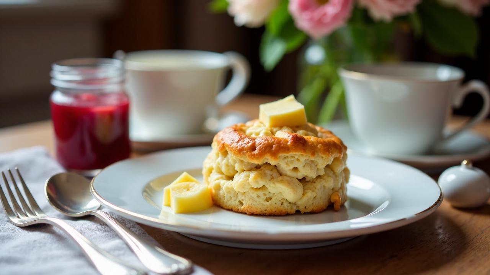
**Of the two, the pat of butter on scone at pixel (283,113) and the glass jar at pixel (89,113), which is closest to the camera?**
pat of butter on scone

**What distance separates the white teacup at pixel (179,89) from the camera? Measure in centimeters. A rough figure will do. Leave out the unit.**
64

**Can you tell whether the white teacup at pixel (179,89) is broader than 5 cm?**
yes

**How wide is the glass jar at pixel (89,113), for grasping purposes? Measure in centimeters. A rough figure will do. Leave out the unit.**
5

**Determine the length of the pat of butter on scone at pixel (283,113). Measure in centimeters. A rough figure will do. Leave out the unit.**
3

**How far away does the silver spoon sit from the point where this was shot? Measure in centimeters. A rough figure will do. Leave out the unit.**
47

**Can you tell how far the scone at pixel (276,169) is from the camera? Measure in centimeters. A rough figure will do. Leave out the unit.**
45

